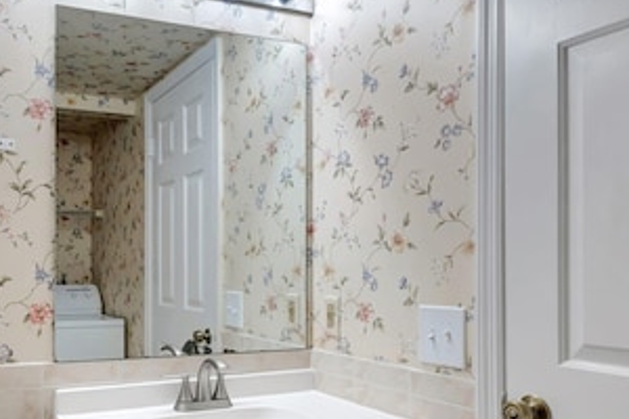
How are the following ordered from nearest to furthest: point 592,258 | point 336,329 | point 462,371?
point 592,258, point 462,371, point 336,329

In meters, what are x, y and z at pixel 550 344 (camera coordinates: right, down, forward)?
(0.41, 0.25, 1.26)

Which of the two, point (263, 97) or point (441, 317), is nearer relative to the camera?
point (441, 317)

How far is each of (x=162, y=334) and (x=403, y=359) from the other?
0.62 meters

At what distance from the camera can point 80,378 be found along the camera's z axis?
149 cm

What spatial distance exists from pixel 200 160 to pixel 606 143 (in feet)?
3.21

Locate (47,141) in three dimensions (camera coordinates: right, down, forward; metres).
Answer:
(-0.66, -0.17, 1.50)

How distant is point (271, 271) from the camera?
1854mm

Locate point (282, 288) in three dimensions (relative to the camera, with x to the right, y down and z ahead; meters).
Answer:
(-0.10, 0.23, 1.86)

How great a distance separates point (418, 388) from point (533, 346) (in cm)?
33

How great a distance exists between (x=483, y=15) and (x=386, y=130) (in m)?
0.35

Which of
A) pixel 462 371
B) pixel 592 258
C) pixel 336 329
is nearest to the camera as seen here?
pixel 592 258

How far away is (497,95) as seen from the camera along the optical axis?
1391 millimetres

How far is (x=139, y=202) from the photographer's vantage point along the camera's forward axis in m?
1.64

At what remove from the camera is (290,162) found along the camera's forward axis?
192 cm

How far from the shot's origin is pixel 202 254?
1751mm

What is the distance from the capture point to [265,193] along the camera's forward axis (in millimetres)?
1875

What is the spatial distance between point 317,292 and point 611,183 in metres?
0.89

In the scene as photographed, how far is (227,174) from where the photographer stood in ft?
5.98

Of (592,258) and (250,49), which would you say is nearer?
(592,258)

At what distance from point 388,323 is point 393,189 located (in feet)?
1.09

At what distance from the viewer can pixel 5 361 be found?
1.40 m
